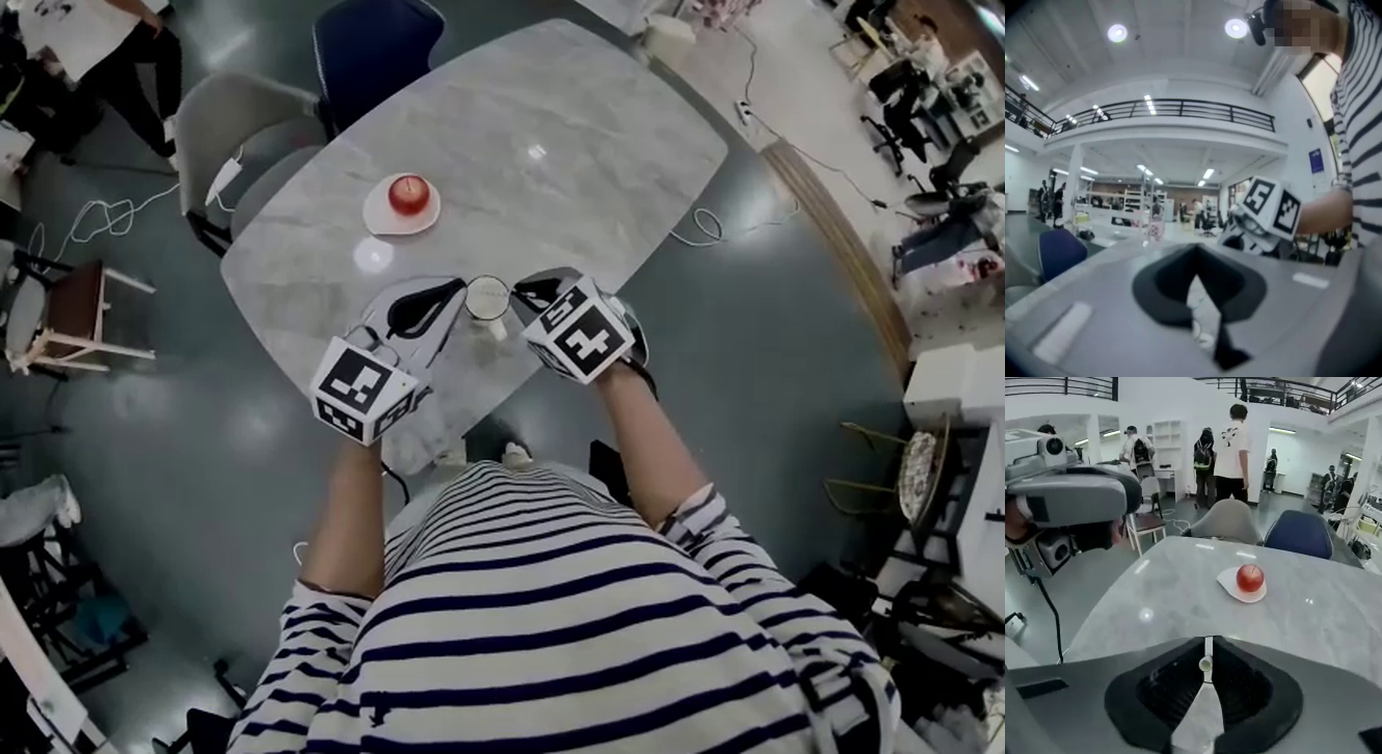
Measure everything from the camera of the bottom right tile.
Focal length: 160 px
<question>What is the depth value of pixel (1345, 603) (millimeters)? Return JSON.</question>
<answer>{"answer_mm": 380}</answer>
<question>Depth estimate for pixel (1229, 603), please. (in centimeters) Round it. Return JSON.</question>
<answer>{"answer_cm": 43}</answer>
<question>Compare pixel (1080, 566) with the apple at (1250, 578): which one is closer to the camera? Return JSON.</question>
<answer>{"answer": "apple at (1250, 578)"}</answer>
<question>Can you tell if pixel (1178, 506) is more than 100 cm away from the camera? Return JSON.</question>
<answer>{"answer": true}</answer>
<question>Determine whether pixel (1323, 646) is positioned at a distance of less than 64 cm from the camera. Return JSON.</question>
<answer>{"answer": true}</answer>
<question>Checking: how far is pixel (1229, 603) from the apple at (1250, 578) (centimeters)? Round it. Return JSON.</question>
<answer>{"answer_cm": 9}</answer>
